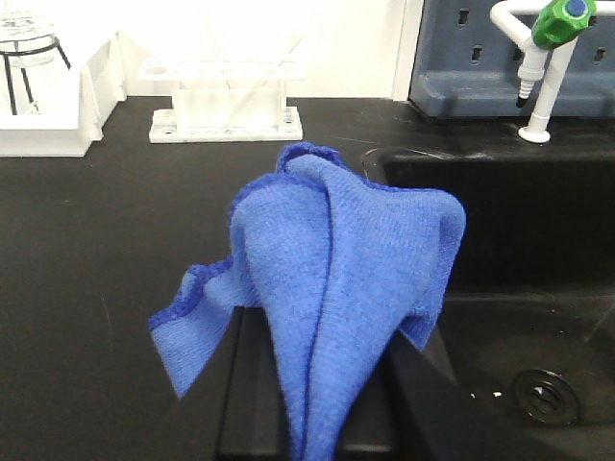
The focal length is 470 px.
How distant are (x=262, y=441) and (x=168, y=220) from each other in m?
0.483

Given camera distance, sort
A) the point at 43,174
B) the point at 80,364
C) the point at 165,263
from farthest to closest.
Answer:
the point at 43,174 > the point at 165,263 > the point at 80,364

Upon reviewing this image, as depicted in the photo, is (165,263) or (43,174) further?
(43,174)

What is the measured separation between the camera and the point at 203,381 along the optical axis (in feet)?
0.288

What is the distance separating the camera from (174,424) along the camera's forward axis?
75mm

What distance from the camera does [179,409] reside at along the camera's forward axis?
0.258 feet

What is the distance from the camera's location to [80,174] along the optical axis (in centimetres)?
60.5

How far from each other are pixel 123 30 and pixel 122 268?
17.54 inches

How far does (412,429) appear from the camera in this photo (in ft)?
0.245

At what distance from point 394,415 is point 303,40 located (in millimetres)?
757

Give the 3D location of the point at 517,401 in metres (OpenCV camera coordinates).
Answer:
(0.304, 0.271, 0.696)

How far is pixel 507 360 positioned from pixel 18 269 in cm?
67.3

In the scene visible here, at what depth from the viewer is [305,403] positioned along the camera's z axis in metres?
0.086

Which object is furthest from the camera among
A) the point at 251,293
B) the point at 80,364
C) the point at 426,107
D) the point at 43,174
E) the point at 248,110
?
the point at 426,107

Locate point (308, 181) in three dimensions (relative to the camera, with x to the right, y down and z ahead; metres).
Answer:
(0.001, -0.008, 0.121)

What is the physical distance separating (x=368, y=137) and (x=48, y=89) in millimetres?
447

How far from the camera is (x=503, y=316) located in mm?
801

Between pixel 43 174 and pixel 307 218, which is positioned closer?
pixel 307 218

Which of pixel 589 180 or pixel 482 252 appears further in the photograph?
pixel 482 252

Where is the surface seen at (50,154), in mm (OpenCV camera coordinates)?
(-335, -80, 630)

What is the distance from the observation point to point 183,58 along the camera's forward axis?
73.7cm

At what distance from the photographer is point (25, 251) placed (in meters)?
0.486

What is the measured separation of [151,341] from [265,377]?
1.121ft
